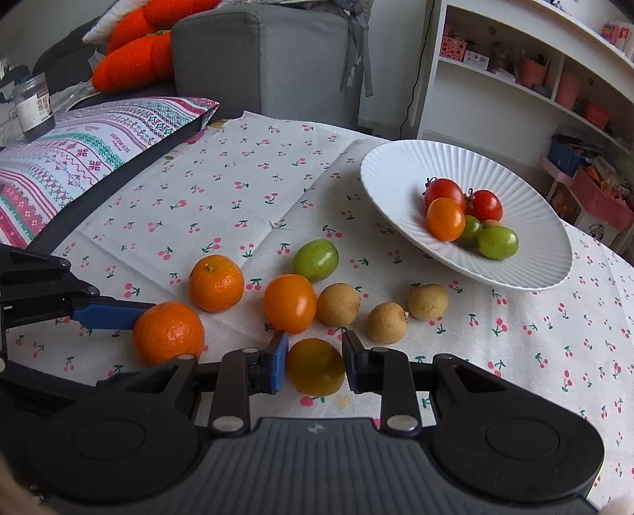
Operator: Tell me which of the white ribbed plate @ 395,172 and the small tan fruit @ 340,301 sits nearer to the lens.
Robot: the small tan fruit
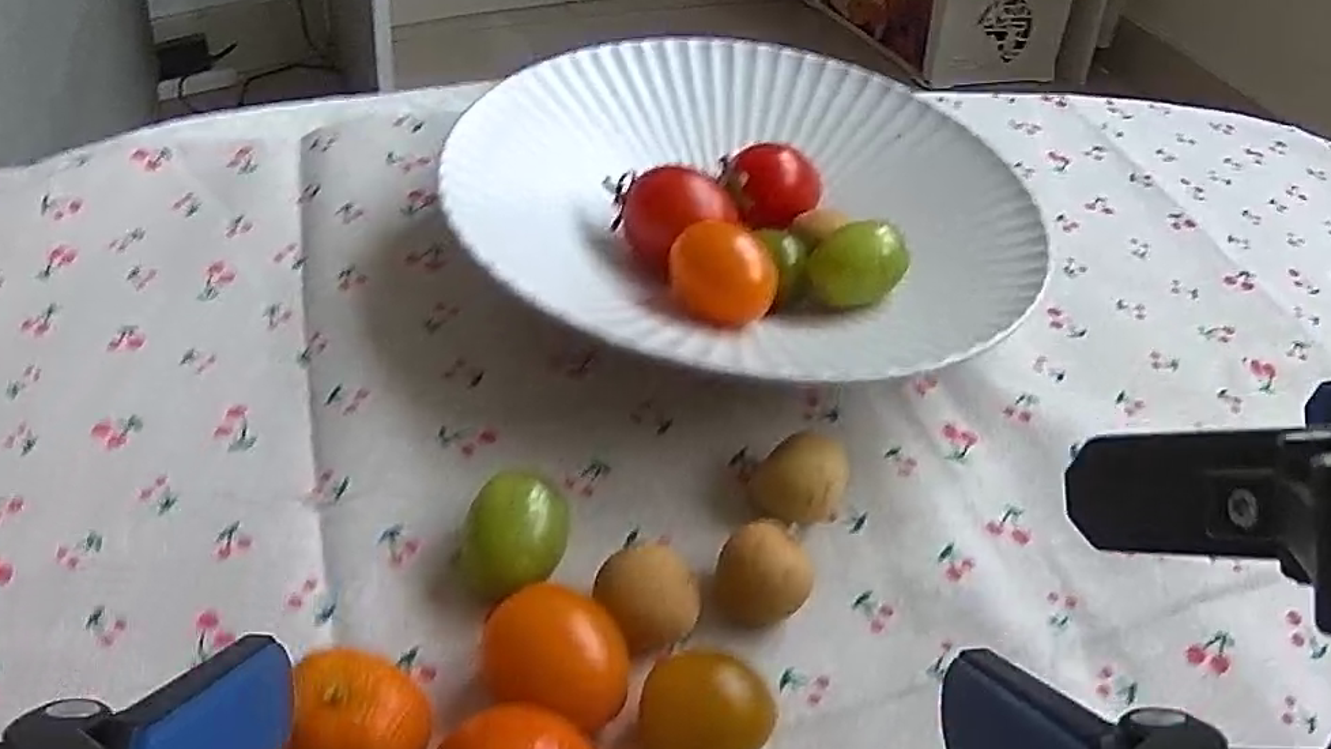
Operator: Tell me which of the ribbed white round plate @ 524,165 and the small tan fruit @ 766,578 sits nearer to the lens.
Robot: the small tan fruit
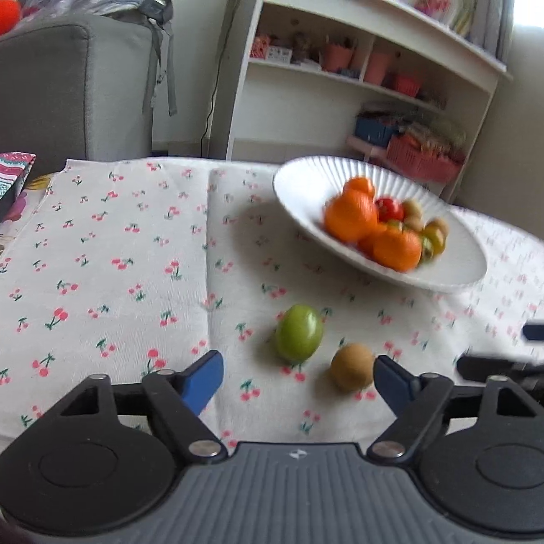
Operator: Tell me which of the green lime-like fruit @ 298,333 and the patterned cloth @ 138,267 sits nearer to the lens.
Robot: the green lime-like fruit
